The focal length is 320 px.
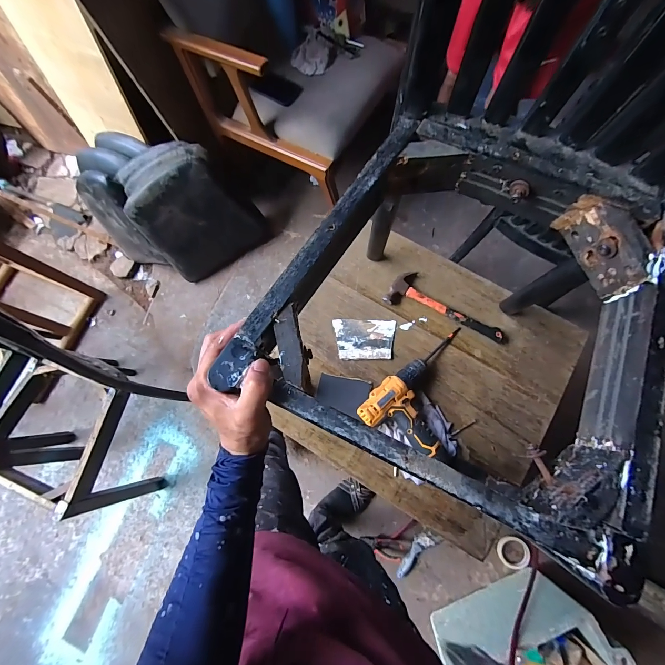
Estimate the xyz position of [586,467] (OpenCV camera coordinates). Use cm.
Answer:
(24.1, 12.8, 29.9)

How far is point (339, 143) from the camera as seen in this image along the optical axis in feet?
3.193

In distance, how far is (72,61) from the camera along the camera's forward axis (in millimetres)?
1053

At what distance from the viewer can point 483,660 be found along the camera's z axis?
290 mm

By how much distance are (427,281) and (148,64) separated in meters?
1.015

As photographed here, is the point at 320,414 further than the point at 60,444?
No

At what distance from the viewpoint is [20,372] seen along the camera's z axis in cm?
107.4

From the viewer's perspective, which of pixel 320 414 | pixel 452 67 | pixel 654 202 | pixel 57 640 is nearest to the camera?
pixel 320 414

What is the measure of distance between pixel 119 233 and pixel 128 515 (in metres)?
1.149

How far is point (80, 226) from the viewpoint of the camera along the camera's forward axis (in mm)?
1576

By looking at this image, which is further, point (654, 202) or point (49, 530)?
point (49, 530)

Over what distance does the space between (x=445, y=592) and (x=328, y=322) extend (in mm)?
1009

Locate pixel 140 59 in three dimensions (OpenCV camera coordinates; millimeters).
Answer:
(-543, -773, 897)

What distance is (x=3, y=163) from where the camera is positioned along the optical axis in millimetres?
1763

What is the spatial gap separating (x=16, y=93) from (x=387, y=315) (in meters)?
2.095

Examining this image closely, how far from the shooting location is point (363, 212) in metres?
0.377

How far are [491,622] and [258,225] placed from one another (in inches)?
60.90

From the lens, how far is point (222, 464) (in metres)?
0.330

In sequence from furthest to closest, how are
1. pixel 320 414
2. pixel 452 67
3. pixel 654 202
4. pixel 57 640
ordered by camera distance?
pixel 57 640, pixel 452 67, pixel 654 202, pixel 320 414

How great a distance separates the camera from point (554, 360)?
71.5 centimetres

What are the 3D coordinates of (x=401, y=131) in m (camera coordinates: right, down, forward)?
(0.082, -0.240, 0.377)

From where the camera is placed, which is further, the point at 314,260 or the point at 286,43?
the point at 286,43

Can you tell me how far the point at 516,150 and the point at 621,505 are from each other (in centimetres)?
37.1
